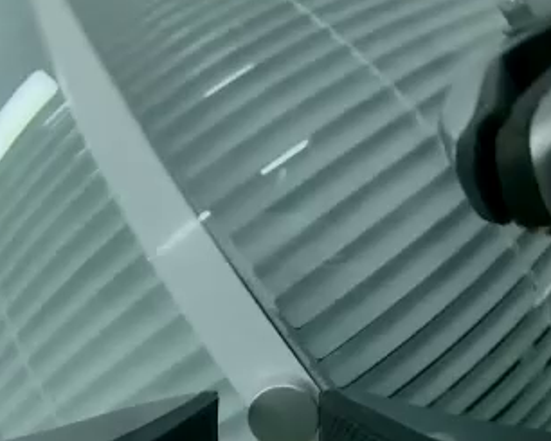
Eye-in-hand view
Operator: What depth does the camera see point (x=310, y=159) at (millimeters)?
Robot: 185
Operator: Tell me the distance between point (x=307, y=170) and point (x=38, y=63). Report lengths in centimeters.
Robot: 33
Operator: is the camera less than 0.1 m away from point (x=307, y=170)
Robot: No.
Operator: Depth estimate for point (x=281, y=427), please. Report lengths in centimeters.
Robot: 8
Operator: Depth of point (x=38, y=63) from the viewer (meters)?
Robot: 0.23
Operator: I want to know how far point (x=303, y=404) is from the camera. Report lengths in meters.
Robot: 0.08
